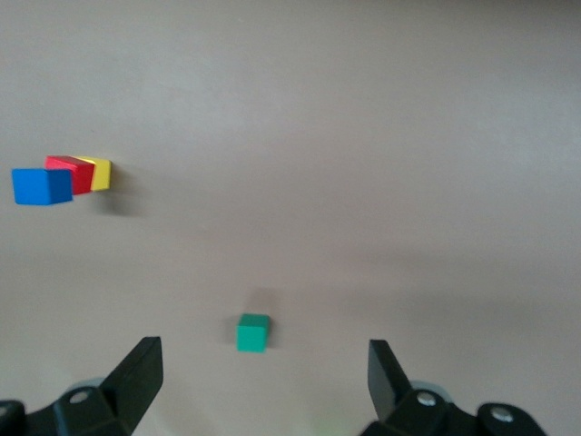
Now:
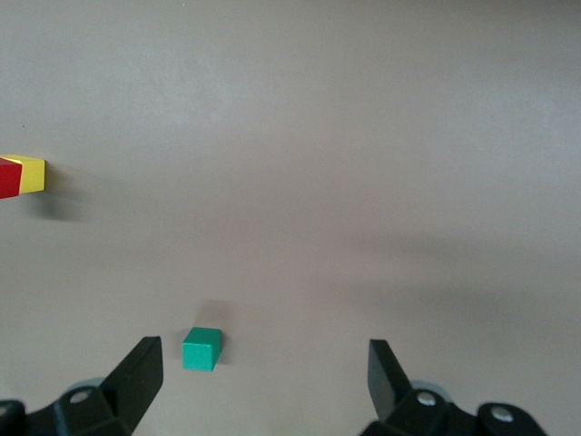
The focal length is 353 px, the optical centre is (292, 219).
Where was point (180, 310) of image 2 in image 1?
[231, 297]
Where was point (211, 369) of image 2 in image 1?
[262, 351]
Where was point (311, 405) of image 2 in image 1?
[352, 385]
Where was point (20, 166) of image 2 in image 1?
[93, 166]
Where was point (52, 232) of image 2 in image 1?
[114, 226]
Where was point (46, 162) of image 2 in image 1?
[112, 162]
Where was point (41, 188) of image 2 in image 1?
[106, 186]
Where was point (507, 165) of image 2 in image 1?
[531, 160]
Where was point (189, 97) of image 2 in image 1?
[244, 102]
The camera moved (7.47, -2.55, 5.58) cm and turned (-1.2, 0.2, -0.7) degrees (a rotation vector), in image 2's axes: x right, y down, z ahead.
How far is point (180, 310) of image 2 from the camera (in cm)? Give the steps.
Match in image 1: (231, 297)
Lens distortion: small
With the camera's turn undone = (231, 297) rotated by (1.2, -0.2, 0.7) degrees = (229, 289)
Shift in x = 229 - 180 = 49 px
Pixels from centre = 229 - 292 = -63 px
Depth = (focal length × move right - pixels from centre × move ahead) / shift = (353 × 7.47 - (-63) × 5.58) / 49 = (2636.91 - (-351.54)) / 49 = 2988.45 / 49 = 61.0 cm
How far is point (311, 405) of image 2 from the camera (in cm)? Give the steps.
Match in image 1: (352, 385)
Lens distortion: small
With the camera's turn undone = (352, 385) rotated by (1.2, -0.2, 0.7) degrees = (348, 377)
Shift in x = 348 - 311 = 37 px
Pixels from centre = 348 - 292 = 56 px
Depth = (focal length × move right - pixels from centre × move ahead) / shift = (353 × 7.47 - 56 × 5.58) / 37 = (2636.91 - 312.48) / 37 = 2324.43 / 37 = 62.8 cm
